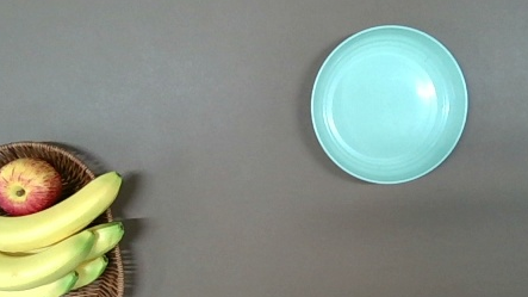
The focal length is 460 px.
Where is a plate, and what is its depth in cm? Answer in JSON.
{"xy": [389, 96], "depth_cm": 60.0}
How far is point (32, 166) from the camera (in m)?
0.560
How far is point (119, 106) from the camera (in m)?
0.607
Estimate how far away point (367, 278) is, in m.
0.638
